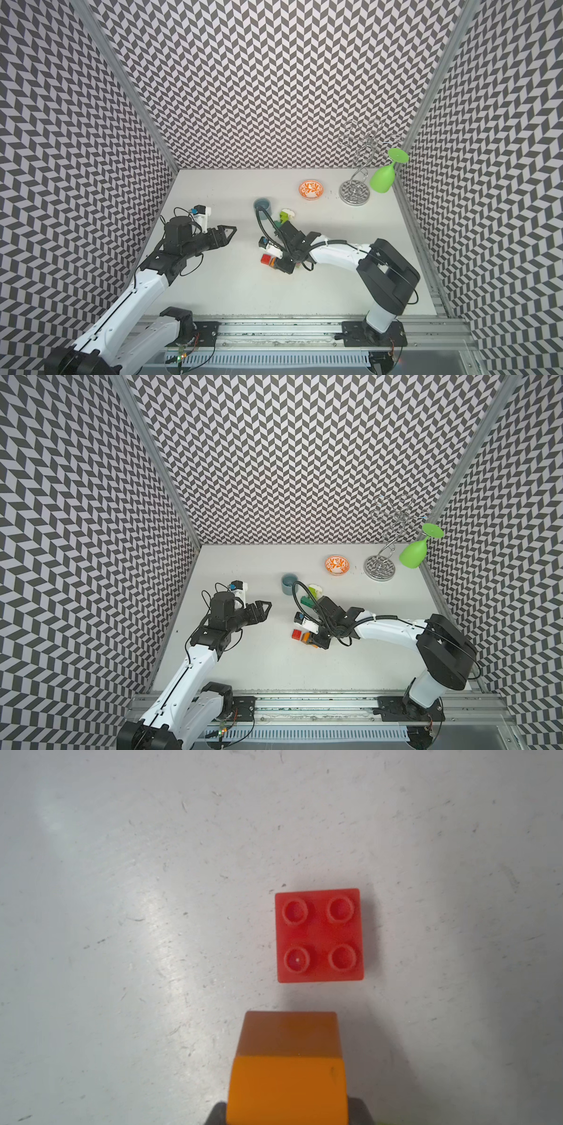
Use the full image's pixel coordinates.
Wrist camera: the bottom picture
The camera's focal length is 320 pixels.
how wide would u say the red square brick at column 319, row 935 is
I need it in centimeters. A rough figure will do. 3cm
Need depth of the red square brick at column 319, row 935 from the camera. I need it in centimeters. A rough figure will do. 11cm
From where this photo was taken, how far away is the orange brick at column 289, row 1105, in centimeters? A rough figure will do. 8cm
